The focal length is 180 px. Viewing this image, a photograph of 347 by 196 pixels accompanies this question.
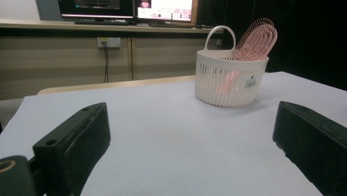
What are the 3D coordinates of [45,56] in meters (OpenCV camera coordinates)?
(-0.899, -0.290, 1.232)

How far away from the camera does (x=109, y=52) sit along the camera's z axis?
1392 mm

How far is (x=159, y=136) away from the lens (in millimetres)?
271

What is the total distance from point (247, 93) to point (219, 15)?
164.2 cm

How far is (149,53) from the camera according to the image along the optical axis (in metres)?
1.567

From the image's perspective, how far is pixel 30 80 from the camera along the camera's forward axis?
125.9cm

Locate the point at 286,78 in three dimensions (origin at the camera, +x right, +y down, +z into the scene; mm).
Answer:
(373, -67, 582)

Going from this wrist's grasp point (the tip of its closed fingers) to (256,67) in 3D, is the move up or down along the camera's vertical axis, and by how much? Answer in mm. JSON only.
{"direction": "up", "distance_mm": 67}

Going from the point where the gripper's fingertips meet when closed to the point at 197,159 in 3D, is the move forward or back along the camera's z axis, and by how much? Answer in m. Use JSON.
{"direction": "forward", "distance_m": 0.122}

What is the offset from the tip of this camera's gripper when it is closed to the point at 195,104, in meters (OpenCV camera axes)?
(0.035, 0.007, 0.262)

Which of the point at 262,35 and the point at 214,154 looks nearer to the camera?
the point at 214,154

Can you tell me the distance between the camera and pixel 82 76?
1382mm

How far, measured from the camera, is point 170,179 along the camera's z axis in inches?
7.98

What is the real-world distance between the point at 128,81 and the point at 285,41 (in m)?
1.088

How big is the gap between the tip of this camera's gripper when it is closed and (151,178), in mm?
129

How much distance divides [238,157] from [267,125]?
116 mm

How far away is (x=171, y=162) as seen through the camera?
227 millimetres

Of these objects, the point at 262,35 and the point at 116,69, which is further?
the point at 116,69

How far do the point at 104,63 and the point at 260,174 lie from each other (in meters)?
1.414

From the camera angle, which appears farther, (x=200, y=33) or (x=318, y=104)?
(x=200, y=33)

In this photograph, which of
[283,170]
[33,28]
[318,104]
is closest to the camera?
[283,170]

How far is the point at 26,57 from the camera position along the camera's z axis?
3.910ft

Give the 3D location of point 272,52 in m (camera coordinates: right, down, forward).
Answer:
(0.689, -0.317, 1.229)

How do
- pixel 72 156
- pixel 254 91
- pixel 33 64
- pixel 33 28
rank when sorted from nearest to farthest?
pixel 72 156
pixel 254 91
pixel 33 28
pixel 33 64

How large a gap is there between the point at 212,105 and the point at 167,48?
1.327 meters

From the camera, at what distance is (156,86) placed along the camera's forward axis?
0.447 metres

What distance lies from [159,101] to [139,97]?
4.5 centimetres
